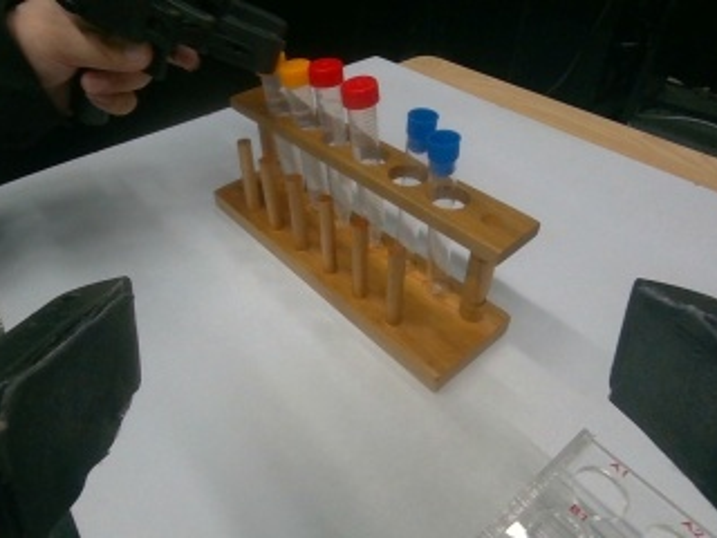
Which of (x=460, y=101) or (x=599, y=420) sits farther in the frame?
(x=460, y=101)

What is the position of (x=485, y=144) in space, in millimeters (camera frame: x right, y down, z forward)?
(121, -120, 477)

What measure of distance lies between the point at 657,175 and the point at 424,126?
290mm

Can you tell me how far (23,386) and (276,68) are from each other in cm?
29.4

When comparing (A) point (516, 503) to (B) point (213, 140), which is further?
(B) point (213, 140)

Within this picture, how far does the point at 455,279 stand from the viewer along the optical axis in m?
0.322

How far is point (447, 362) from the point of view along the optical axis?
27.4 cm

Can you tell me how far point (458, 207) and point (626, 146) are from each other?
33.5 cm

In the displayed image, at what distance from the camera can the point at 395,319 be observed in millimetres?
288

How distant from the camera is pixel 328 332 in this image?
1.008 feet

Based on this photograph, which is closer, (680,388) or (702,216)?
(680,388)

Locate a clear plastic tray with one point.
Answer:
(597, 501)

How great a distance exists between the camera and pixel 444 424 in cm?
26.3

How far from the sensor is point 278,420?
262mm

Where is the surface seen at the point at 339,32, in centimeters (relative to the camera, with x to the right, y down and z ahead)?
(-5.3, -64.3, 132.0)

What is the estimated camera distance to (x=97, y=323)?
6.9 centimetres

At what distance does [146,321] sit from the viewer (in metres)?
0.311

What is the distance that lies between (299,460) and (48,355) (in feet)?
0.675
